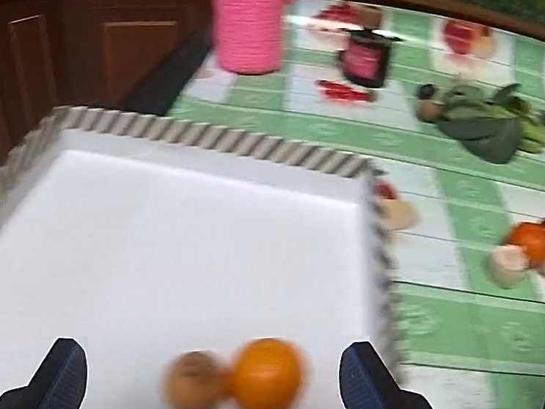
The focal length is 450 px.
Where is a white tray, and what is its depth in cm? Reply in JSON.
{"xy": [159, 216], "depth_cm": 28.1}
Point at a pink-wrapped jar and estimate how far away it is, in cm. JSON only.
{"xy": [249, 10], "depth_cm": 43.4}
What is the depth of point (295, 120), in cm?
40.7
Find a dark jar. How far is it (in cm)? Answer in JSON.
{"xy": [364, 58], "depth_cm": 45.6}
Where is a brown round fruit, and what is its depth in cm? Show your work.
Pixel: (194, 382)
Endpoints: (163, 383), (227, 386)
Size in pixels = √((227 − 163)² + (386 − 383)²) = 64 px
Real size ≈ 2.6 cm
Distance from the camera = focal length × real size / size in pixels = 450 × 2.6 / 64 = 18.3 cm
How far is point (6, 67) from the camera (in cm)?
125.4
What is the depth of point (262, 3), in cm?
42.7
